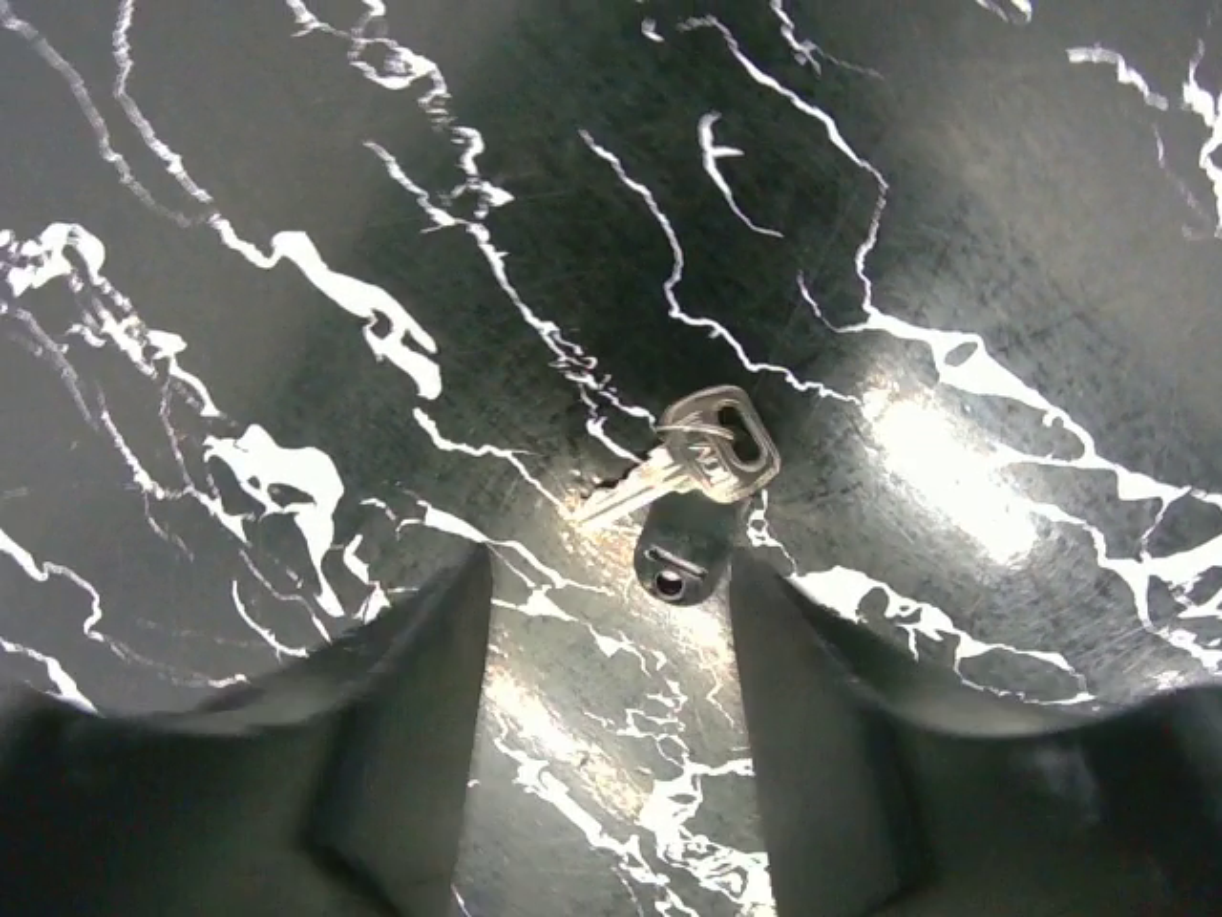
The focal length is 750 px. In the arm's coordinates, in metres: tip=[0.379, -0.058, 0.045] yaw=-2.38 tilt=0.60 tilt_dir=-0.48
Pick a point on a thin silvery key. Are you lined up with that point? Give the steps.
Thin silvery key: pixel (718, 453)
Going straight down, the gripper lands at: (640, 508)
Gap right in the picture ≈ 0.017 m
Gap up in the picture ≈ 0.014 m
Picture right, in the arm's axes = (cos(yaw), sin(yaw)) = (cos(-2.38), sin(-2.38)) = (-0.724, -0.690)
Picture up, in the arm's axes = (-sin(yaw), cos(yaw)) = (0.690, -0.724)
Move = gap right × picture right + gap up × picture up = 0.017 × (-0.724, -0.690) + 0.014 × (0.690, -0.724) = (-0.003, -0.022) m
Target = tip + move = (0.379, -0.058) + (-0.003, -0.022) = (0.376, -0.080) m
Distance to move = √((-0.003)² + (-0.022)²) = 0.022 m
Lined up (within 0.02 m)? 0.022 ≥ 0.02, so no
